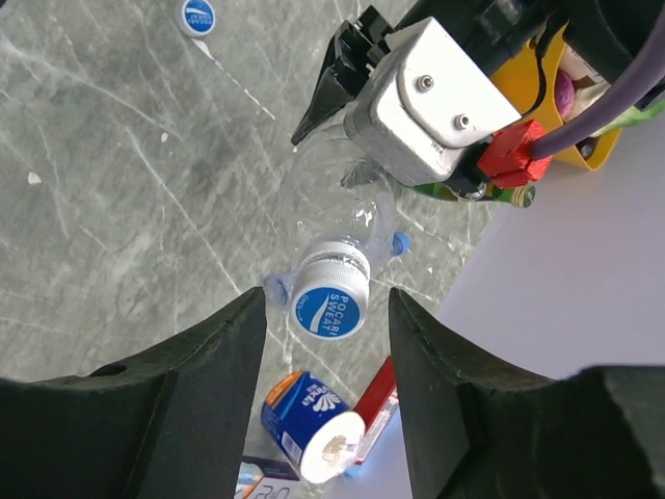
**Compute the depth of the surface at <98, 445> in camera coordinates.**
Roughly 5.4 centimeters from the viewpoint.

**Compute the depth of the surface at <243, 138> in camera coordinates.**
Roughly 41.9 centimeters from the viewpoint.

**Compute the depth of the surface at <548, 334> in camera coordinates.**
Roughly 66.0 centimeters from the viewpoint.

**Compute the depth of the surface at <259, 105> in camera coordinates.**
Roughly 41.8 centimeters from the viewpoint.

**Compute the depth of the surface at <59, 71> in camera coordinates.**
Roughly 30.8 centimeters from the viewpoint.

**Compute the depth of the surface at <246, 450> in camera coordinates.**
Roughly 57.1 centimeters from the viewpoint.

